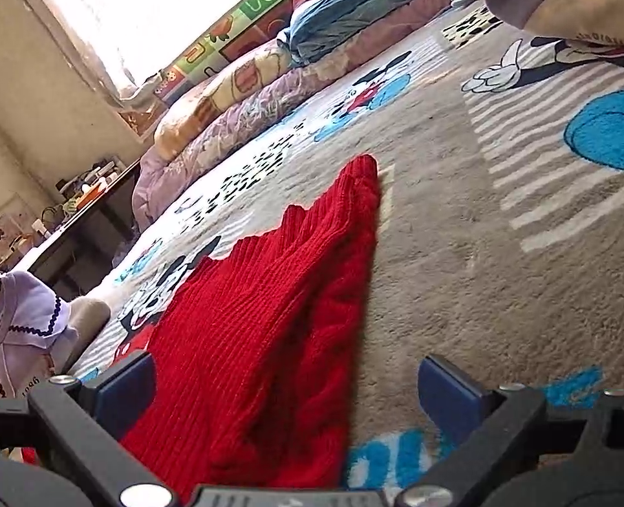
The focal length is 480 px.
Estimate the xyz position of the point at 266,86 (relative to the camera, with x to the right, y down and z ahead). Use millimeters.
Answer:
(-133, -500, 1385)

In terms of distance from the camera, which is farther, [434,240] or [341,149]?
[341,149]

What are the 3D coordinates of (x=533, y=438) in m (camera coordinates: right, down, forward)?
(0.044, 0.036, 0.082)

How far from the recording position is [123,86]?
175.8cm

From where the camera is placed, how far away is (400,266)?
288mm

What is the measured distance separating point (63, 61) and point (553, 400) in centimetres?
236.5

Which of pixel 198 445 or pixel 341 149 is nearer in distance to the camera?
pixel 198 445

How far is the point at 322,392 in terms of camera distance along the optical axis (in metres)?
0.222

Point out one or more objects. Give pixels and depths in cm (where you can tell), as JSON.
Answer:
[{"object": "plush beige bed cover", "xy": [617, 262], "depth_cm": 16.7}, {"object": "cluttered dark desk", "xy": [80, 223]}]

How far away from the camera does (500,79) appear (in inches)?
16.55

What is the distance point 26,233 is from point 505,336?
2.338 m

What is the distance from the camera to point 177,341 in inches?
15.16

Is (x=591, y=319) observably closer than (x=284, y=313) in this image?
Yes

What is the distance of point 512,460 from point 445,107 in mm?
434

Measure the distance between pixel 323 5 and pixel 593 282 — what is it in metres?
1.277

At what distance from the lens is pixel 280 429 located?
21.1 centimetres

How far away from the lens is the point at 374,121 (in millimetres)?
574

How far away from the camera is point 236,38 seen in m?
1.710
